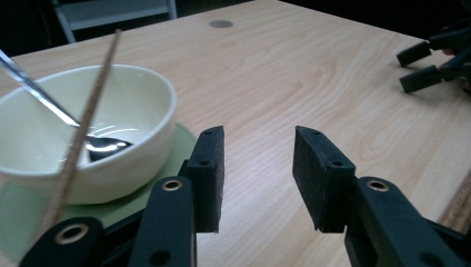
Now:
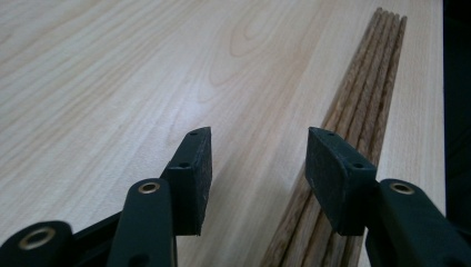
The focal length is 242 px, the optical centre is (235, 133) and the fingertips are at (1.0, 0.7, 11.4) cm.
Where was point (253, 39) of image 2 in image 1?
[377, 150]
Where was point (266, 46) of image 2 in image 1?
[386, 157]
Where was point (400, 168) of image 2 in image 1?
out of view
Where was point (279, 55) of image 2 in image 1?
[397, 165]
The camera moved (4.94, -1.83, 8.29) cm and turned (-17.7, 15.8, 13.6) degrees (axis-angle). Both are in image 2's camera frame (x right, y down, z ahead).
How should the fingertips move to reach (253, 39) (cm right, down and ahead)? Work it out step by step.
In image 1: (377, 150)
Lens distortion: small
With the camera's turn undone = (377, 150) rotated by (17.7, -15.8, -13.6) degrees = (294, 52)
Shift in x = 294 − 253 = 41 px
Pixels from centre = 294 − 235 = 59 px
Depth = (focal length × move right − pixels from centre × move ahead) ÷ shift = (242 × 4.94 − 59 × 8.29) ÷ 41 = (1195.48 − 489.11) ÷ 41 = 706.37 ÷ 41 = 17.2 cm
Right of the camera = (x − centre x) × depth ÷ focal length = (253 − 235) × 17.2 ÷ 242 = 1.3 cm
Down from the camera = (y − centre y) × depth ÷ focal length = (39 − 133) × 17.2 ÷ 242 = -6.7 cm
Offset = (right, down, depth) − fingertips = (1.3, -6.7, 17.2) − (1.0, 0.7, 11.4) = (0.3, -7.4, 5.8) cm
If I closed now, would that point be between the fingertips? no
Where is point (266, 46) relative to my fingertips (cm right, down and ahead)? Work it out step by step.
In image 1: (386, 157)
Lens distortion: small
With the camera's turn undone = (386, 157) rotated by (17.7, -15.8, -13.6) degrees = (302, 57)
Shift in x = 302 − 266 = 36 px
Pixels from centre = 302 − 235 = 67 px
Depth = (focal length × move right − pixels from centre × move ahead) ÷ shift = (242 × 4.94 − 67 × 8.29) ÷ 36 = (1195.48 − 555.43) ÷ 36 = 640.05 ÷ 36 = 17.8 cm
Right of the camera = (x − centre x) × depth ÷ focal length = (266 − 235) × 17.8 ÷ 242 = 2.3 cm
Down from the camera = (y − centre y) × depth ÷ focal length = (46 − 133) × 17.8 ÷ 242 = -6.4 cm
Offset = (right, down, depth) − fingertips = (2.3, -6.4, 17.8) − (1.0, 0.7, 11.4) = (1.3, -7.1, 6.4) cm
If I closed now, would that point be between the fingertips? no
